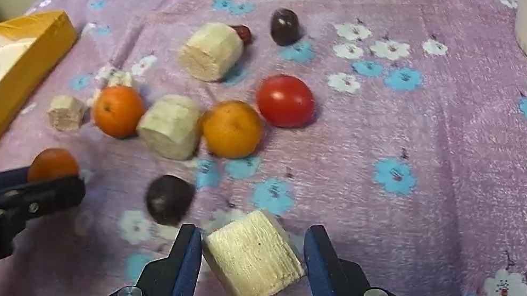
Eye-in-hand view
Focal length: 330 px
<question>i want the dark round fruit at (170, 196) where the red tomato at (285, 100) is. how far left/right, up/down and forward/back in camera terms?
[a] left 5.8 cm, down 5.0 cm, forward 1.5 cm
[b] right 5.8 cm, up 5.0 cm, forward 1.5 cm
[c] right 5.8 cm, down 5.0 cm, forward 1.5 cm
[d] left 5.8 cm, up 5.0 cm, forward 1.5 cm</question>
<answer>[b] right 5.8 cm, up 5.0 cm, forward 1.5 cm</answer>
<question>On the image's horizontal axis, does the dark round fruit at (170, 196) fall left or right of the flowered purple cloth at (471, 179)?
[a] left
[b] right</question>
<answer>[a] left</answer>
<question>With the gripper camera view in mind, would the red tomato at (285, 100) be wider than 1 cm?
[a] Yes
[b] No</question>
<answer>[a] Yes</answer>
<question>quick one: in the image, would the red tomato at (285, 100) go down or up to get to the flowered purple cloth at (471, 179)?
[a] up
[b] down</question>
<answer>[b] down</answer>
<question>Is the dark round fruit at (170, 196) too wide for the jaws at an opening of 1 cm?
[a] Yes
[b] No</question>
<answer>[a] Yes</answer>
